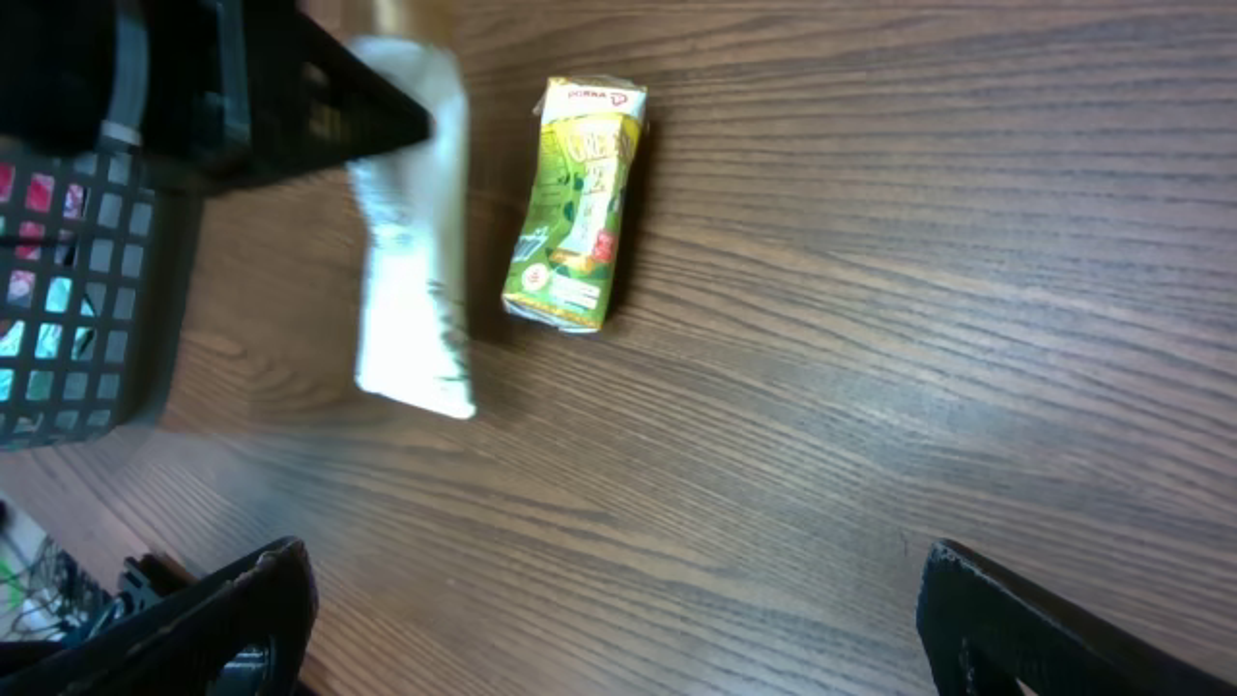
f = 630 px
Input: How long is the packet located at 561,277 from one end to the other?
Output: about 13.2 centimeters
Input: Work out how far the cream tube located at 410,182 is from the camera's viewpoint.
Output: about 31.1 centimeters
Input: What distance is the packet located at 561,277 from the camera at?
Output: about 32.4 centimeters
